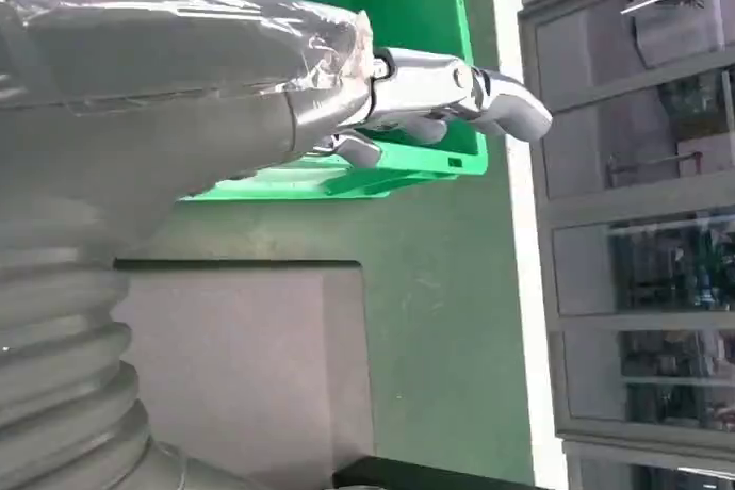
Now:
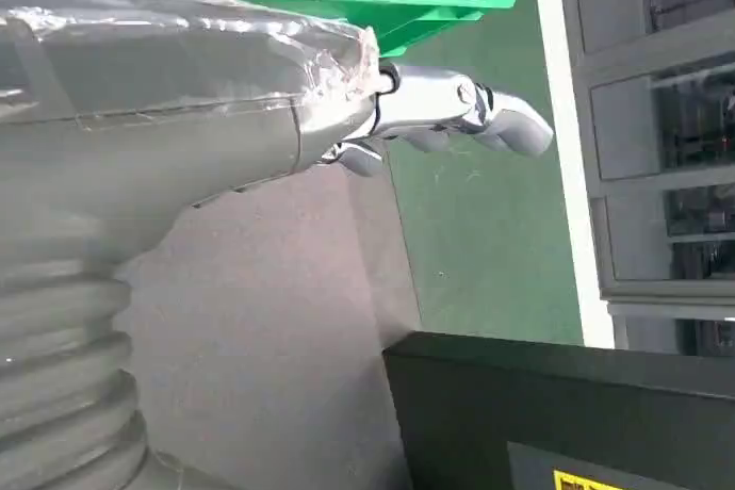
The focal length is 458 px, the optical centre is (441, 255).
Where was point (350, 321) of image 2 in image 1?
[307, 439]
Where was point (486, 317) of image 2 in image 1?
[438, 447]
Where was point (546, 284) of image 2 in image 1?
[500, 417]
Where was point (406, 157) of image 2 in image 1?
[378, 283]
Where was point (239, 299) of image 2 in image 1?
[206, 409]
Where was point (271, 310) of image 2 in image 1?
[234, 422]
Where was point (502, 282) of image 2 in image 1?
[456, 412]
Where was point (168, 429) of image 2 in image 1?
out of view
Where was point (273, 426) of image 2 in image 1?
out of view
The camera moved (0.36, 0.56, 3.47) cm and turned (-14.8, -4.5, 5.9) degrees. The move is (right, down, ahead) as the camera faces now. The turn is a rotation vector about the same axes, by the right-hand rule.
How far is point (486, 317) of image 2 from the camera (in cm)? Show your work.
Same point in image 1: (438, 447)
Lens distortion: small
With the camera's turn undone = (438, 447) rotated by (14.8, 4.5, -5.9) degrees = (486, 317)
Disparity in x = 486 - 486 = 0 px, too small to triangulate
Estimated depth ~ 45.7 cm
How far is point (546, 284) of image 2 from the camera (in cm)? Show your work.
Same point in image 1: (500, 417)
Lens distortion: small
With the camera's turn undone = (500, 417) rotated by (14.8, 4.5, -5.9) degrees = (543, 286)
Disparity in x = 543 - 546 = -3 px, too small to triangulate
Estimated depth ~ 58.6 cm
